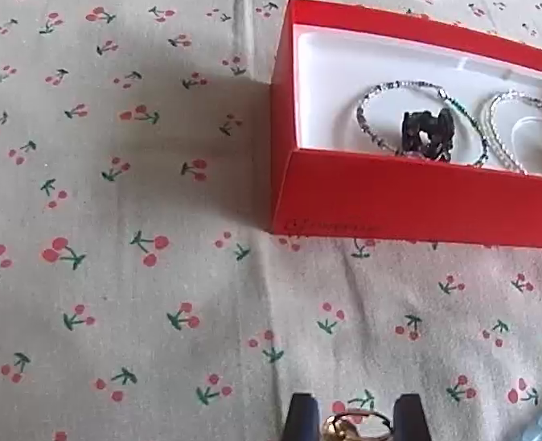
> Measure how far the red box @ (455, 220) and the spot at pixel (182, 339) are from each other. [centimeters] Tell me briefly.
Estimated: 12.3 cm.
> Could you estimate how far the red box @ (455, 220) is from the camera (centimeters)? Tell me briefly.
20.2 cm.
> Is it the spot at pixel (182, 339) or the spot at pixel (395, 48) that's closer to the camera? Tell me briefly.
The nearer one is the spot at pixel (182, 339).
